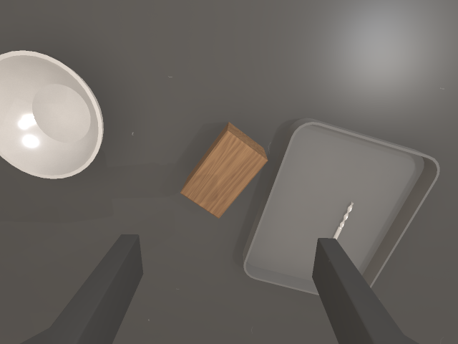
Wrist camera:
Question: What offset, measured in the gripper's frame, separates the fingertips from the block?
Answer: 0.4 centimetres left; 0.6 centimetres up; 9.8 centimetres forward

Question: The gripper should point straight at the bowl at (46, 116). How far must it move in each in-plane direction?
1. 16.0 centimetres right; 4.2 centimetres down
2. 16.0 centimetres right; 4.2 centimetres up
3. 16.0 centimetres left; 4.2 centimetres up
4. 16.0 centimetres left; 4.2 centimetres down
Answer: 3

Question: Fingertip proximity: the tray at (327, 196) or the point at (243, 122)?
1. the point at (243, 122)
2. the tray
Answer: 1

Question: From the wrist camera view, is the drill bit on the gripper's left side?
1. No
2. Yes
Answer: 1

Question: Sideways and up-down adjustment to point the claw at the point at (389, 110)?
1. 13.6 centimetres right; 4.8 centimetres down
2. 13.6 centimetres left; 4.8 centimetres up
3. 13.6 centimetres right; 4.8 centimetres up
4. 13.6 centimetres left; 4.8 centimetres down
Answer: 3

